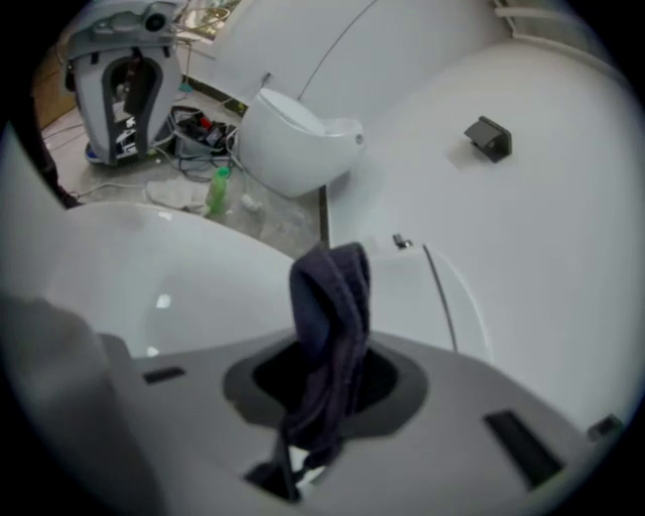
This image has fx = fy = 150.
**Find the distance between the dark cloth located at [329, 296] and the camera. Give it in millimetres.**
69mm

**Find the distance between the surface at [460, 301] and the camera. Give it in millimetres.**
170mm

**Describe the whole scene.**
A fisheye view shows a bathroom with white walls, a white toilet and what looks like a bathtub in front of the camera. A dark cloth hangs in the foreground at the gripper. On the floor at the back are a grey machine, cables, a green bottle and other clutter.

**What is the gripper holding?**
A dark cloth

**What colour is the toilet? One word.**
White

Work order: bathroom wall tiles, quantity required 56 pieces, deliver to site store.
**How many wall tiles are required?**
56 pieces

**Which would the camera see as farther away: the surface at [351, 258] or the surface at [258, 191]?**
the surface at [258, 191]

